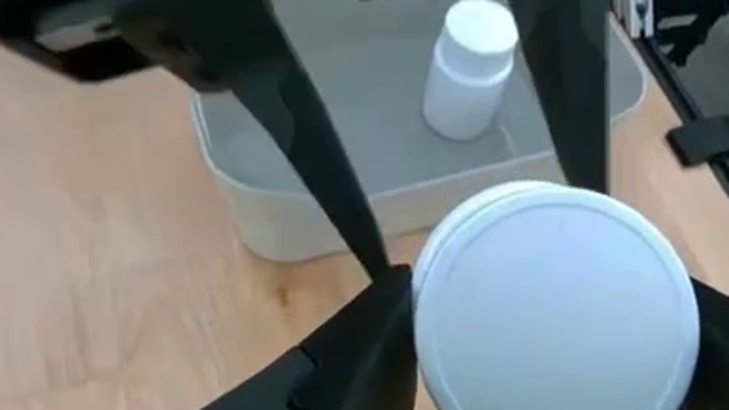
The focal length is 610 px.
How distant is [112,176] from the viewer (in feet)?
1.00

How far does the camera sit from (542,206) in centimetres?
7.5

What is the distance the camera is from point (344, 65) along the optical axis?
34.6 centimetres

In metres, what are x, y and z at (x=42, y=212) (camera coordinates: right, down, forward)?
(-0.140, 0.003, 0.295)

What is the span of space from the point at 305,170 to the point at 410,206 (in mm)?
136

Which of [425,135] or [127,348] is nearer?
[127,348]

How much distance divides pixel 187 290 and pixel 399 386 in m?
0.21

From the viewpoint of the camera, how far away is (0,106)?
319 millimetres

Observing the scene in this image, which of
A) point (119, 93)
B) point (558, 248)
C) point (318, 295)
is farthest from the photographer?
point (119, 93)

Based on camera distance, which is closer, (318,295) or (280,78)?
(280,78)

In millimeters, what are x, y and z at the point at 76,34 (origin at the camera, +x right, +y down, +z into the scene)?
(-61, -37, 140)

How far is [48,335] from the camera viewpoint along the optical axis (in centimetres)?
27.1

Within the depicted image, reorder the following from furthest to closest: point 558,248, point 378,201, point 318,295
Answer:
point 318,295 > point 378,201 > point 558,248

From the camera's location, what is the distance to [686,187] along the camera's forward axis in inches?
13.06

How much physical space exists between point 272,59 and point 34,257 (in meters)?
0.20

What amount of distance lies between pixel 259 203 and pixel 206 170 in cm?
8.3

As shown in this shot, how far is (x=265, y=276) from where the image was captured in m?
0.29

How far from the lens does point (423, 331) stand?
0.08 m

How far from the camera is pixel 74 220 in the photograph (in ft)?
0.97

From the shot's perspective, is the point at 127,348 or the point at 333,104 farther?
the point at 333,104

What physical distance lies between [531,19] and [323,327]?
93mm

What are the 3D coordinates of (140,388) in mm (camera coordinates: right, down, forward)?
(-87, 72, 263)

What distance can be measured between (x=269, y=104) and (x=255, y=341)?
0.524 feet
